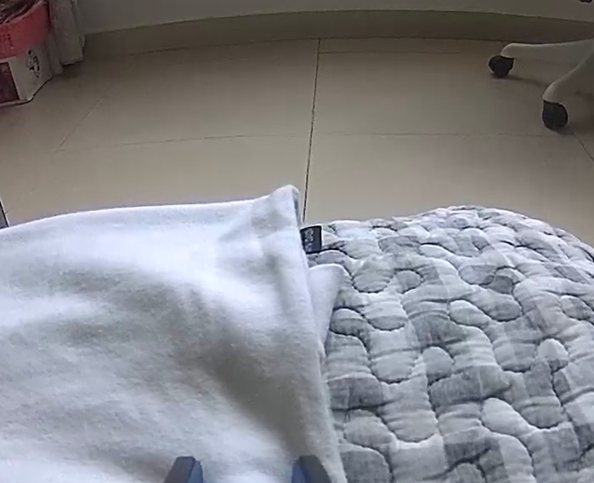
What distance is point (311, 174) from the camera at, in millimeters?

1217 mm.

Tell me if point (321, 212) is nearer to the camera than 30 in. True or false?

False.

